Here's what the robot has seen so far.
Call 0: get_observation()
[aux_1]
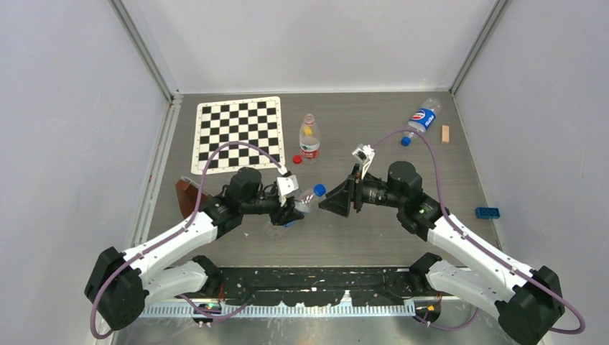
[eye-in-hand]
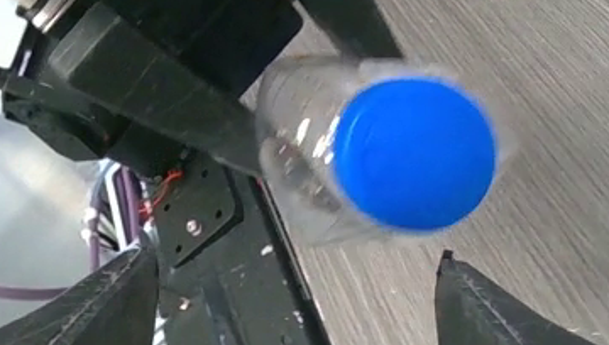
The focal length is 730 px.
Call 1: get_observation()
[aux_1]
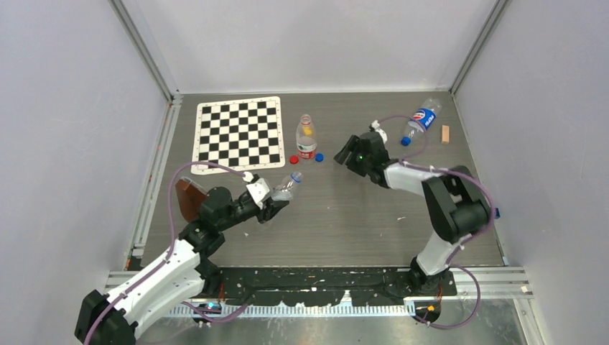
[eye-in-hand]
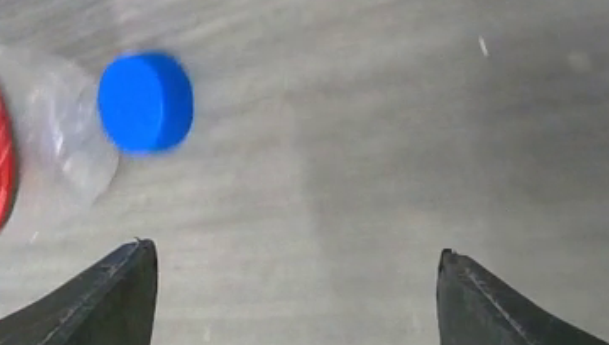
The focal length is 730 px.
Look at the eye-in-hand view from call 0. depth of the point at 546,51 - 0.395 meters.
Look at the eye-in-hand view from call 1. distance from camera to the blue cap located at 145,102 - 0.212 meters.
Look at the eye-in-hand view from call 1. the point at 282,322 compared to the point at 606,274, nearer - The point at 606,274.
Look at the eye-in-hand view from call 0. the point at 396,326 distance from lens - 0.387 meters.
